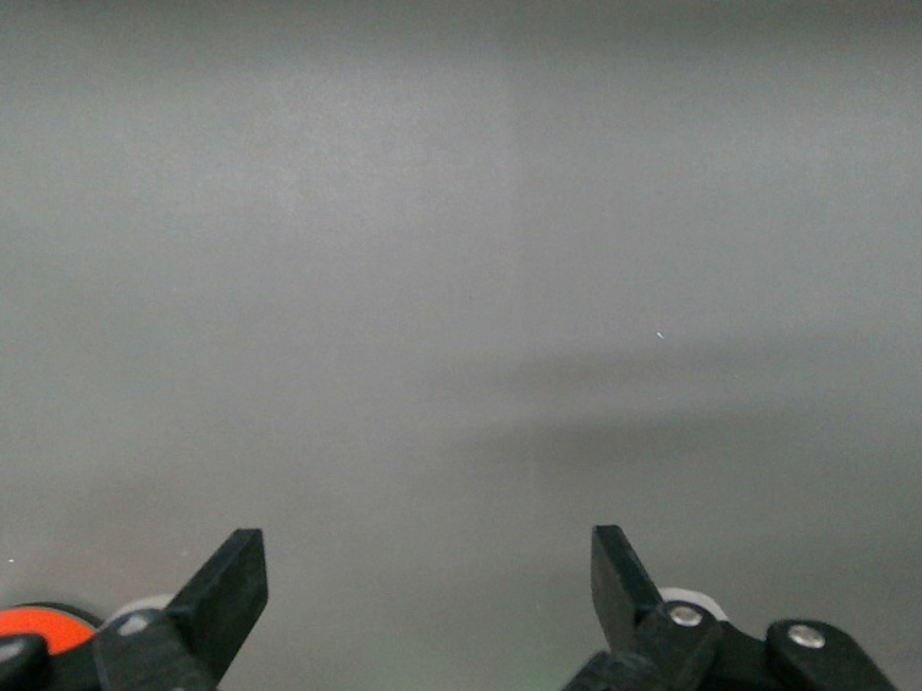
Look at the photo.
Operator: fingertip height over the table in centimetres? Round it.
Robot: approx. 39cm
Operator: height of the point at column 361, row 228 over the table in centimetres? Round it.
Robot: approx. 0cm
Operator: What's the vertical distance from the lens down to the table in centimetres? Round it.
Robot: approx. 54cm
